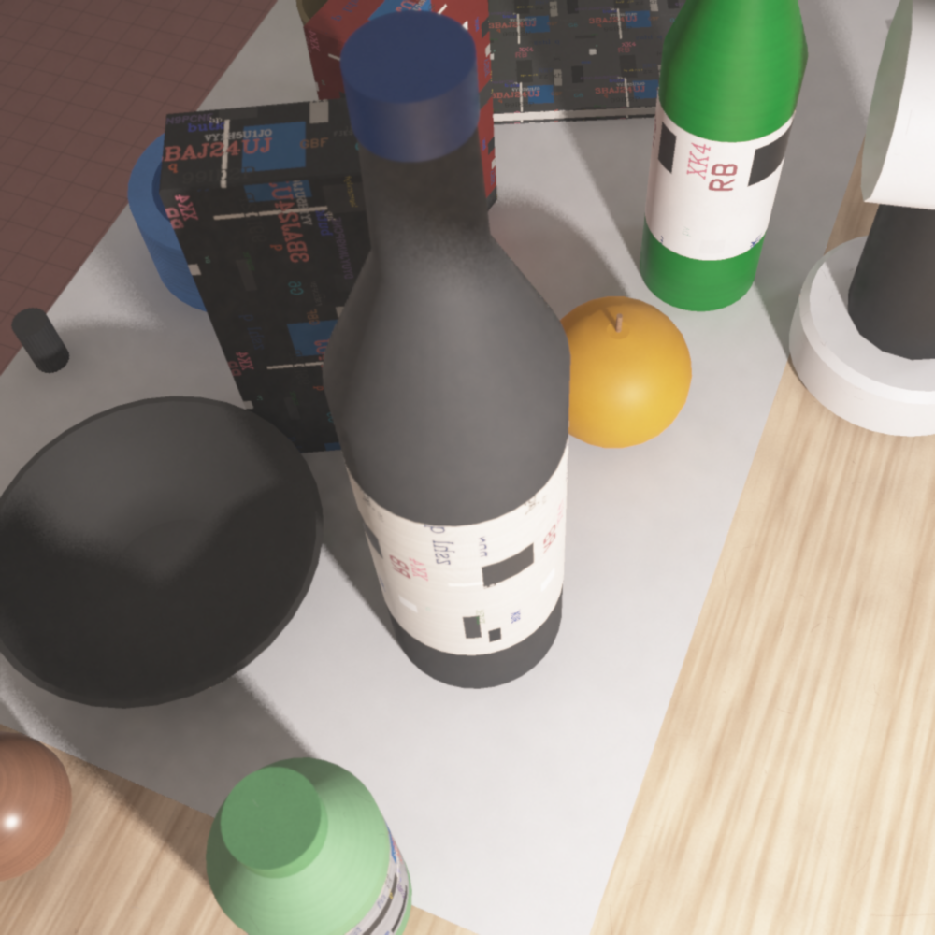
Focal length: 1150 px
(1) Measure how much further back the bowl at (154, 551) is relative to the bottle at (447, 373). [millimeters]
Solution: 217
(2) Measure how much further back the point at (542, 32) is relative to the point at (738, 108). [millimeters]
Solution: 215
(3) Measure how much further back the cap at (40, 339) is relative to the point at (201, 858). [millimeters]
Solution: 105
